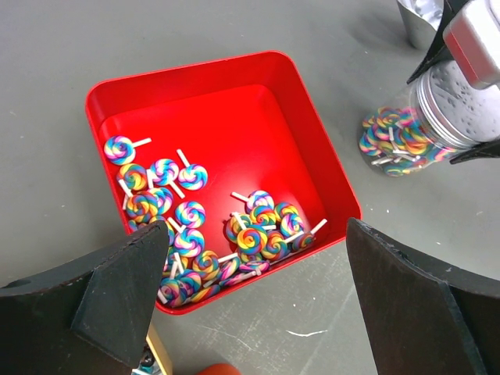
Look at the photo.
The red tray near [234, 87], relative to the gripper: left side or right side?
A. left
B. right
A

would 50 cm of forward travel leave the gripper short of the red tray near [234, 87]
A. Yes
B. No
B

